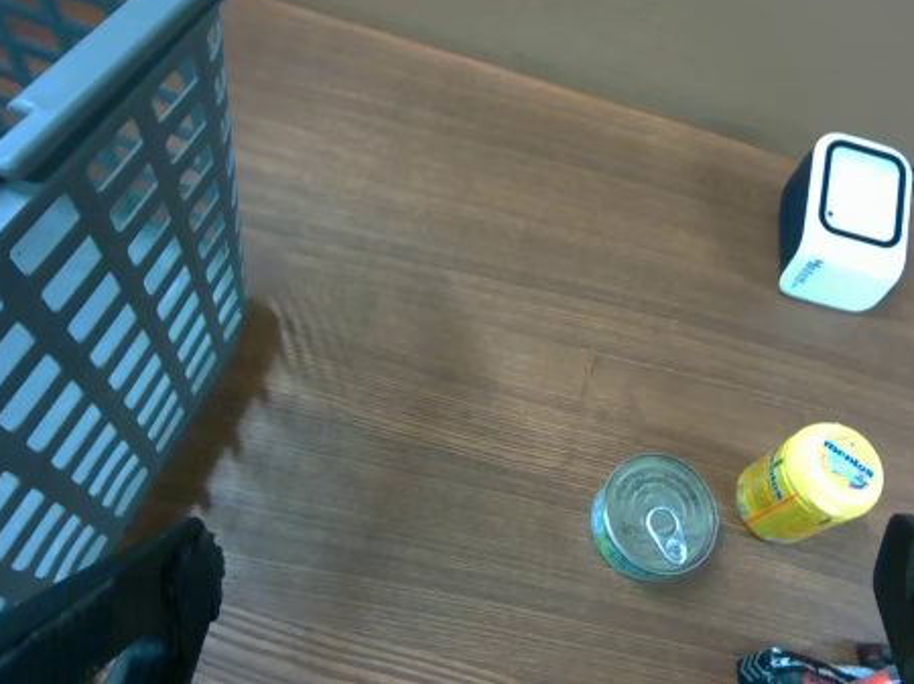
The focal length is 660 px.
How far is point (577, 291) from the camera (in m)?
0.52
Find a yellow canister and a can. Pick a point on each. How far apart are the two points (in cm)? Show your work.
Yellow canister: at (813, 484), depth ≈ 37.7 cm
Can: at (655, 520), depth ≈ 40.6 cm
Gap in the image plane ≈ 9.1 cm
Depth gap = 40.6 - 37.7 = 2.9 cm
Total distance = √(gap in the image plane² + depth gap²) = √(9.1² + 2.9²) = 9.6 cm
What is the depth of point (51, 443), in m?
0.24
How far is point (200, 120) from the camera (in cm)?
26.8
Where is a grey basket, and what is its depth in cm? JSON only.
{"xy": [72, 291], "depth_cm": 22.2}
